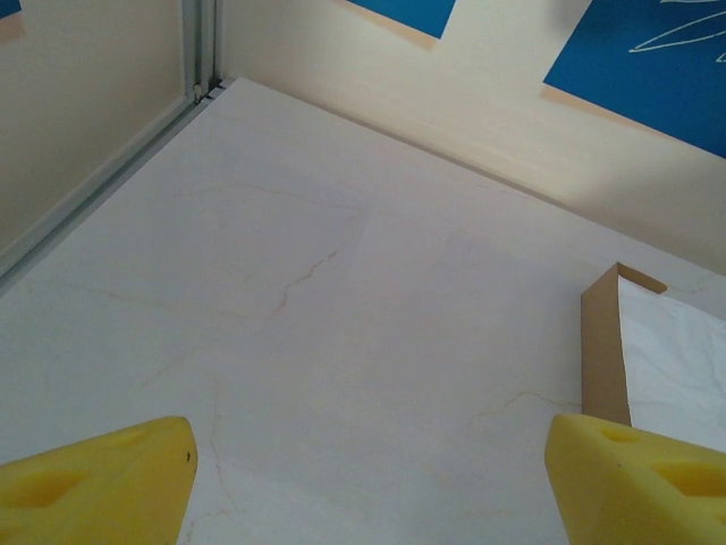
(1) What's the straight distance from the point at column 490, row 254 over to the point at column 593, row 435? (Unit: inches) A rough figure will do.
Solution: ~17 inches
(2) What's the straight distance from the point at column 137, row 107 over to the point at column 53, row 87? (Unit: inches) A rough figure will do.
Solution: ~5 inches
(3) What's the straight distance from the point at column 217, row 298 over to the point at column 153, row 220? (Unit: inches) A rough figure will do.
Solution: ~4 inches
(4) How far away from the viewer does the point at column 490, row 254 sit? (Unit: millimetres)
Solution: 484 millimetres from the camera.
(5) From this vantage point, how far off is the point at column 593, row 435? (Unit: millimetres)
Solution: 78 millimetres.
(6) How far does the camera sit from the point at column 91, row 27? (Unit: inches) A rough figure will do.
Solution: Its depth is about 15 inches.
